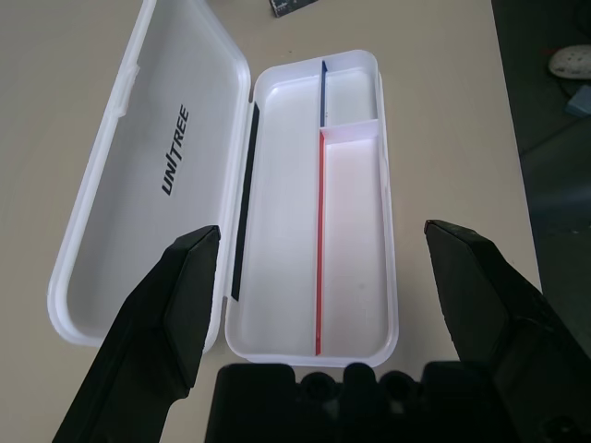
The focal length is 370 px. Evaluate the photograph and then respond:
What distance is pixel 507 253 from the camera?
17.7 cm

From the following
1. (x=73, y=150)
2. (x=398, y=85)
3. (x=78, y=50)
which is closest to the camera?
(x=398, y=85)

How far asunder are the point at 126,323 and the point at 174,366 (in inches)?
0.64

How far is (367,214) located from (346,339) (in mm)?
68

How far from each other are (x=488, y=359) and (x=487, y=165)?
5.75 inches

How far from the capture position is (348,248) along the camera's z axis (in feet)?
0.647

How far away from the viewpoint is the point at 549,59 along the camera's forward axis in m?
1.015

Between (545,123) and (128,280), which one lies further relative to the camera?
(545,123)

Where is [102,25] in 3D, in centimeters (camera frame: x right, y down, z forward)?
(-19.9, -20.4, 37.1)

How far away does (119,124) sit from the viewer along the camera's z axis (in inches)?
5.70

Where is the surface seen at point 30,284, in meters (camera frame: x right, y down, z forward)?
(-0.180, 0.041, 0.244)

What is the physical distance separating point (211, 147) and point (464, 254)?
159 mm

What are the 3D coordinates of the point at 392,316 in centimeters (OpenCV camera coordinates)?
(4.6, 4.4, 17.4)

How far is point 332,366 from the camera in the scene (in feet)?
0.564

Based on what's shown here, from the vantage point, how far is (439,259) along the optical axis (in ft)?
0.365

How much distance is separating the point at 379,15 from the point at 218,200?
0.192 m

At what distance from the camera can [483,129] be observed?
21.1 cm

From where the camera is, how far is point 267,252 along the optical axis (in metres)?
0.207

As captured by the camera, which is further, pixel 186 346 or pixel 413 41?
pixel 413 41

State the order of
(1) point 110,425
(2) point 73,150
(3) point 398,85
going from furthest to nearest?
(2) point 73,150
(3) point 398,85
(1) point 110,425

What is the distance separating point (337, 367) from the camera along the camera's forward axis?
0.171 m

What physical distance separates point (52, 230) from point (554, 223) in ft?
1.471

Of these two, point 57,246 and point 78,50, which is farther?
point 78,50
